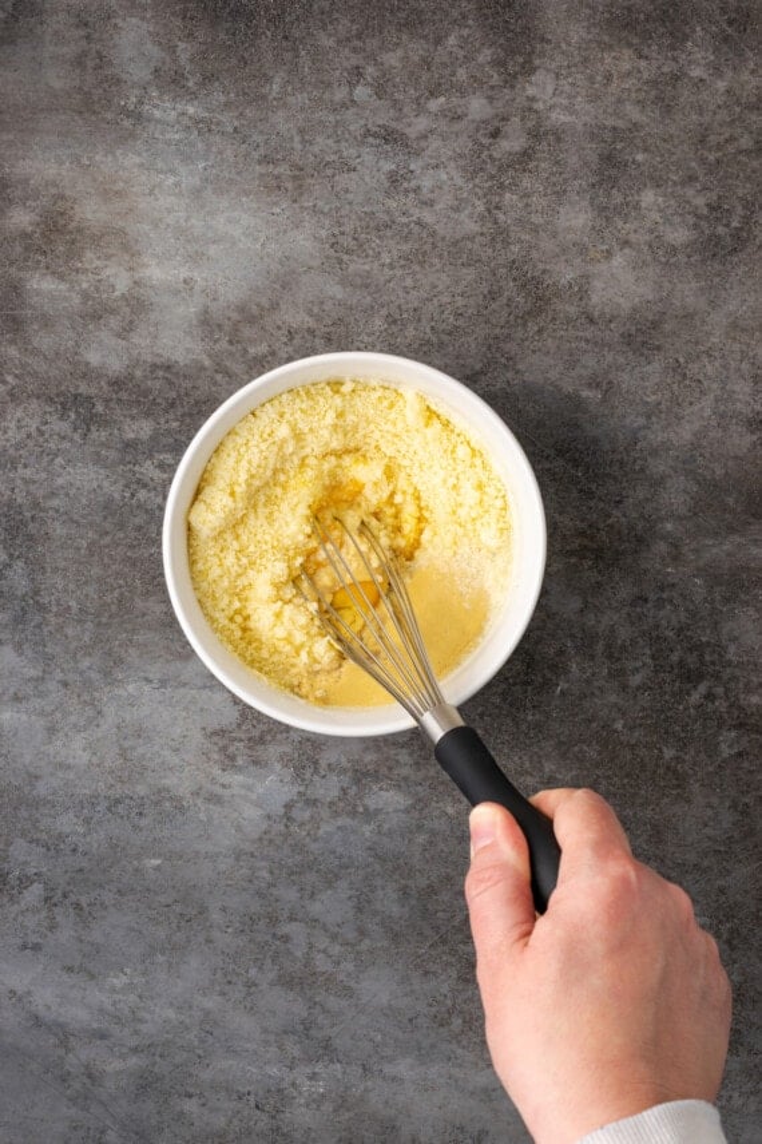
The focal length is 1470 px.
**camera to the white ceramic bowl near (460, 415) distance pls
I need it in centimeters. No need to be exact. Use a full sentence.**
Looking through the camera, the white ceramic bowl near (460, 415) is about 62 cm away.

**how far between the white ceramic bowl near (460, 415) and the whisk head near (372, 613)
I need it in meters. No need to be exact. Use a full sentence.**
The segment joining the white ceramic bowl near (460, 415) and the whisk head near (372, 613) has a length of 0.09 m.

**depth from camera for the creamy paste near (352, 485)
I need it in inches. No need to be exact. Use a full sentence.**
The estimated depth of the creamy paste near (352, 485) from the camera is 25 in.

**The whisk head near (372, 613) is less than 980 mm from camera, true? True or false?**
True.

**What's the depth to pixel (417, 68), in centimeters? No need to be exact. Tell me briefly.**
The camera is separated from pixel (417, 68) by 65 cm.

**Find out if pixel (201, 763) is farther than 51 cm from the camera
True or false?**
True.

